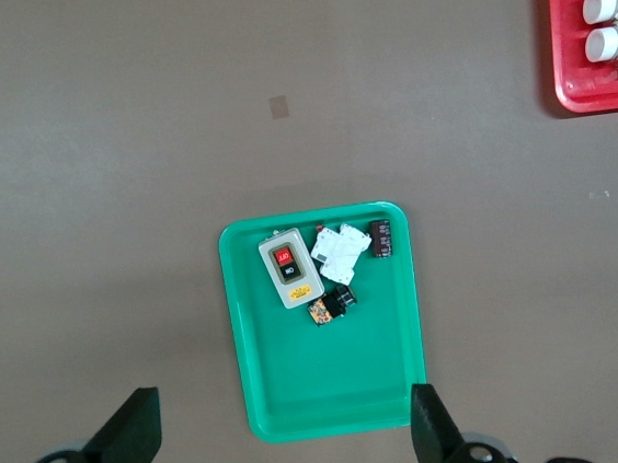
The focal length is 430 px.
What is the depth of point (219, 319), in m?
0.629
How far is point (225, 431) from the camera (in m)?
0.650
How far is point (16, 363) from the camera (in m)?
0.637
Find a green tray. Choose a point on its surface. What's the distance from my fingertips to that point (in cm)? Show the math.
Where the fingertips would meet: at (287, 393), depth: about 16.4 cm
Green tray: at (339, 377), depth: about 63.7 cm
Forward = object depth - fingertip depth = 63.7 - 16.4 = 47.3 cm
Right of the fingertips: about 4.7 cm
Down from the fingertips: about 15.4 cm
Total distance = sqrt(forward^2 + right^2 + down^2) = sqrt(47.3^2 + 4.7^2 + 15.4^2) = 50.0 cm
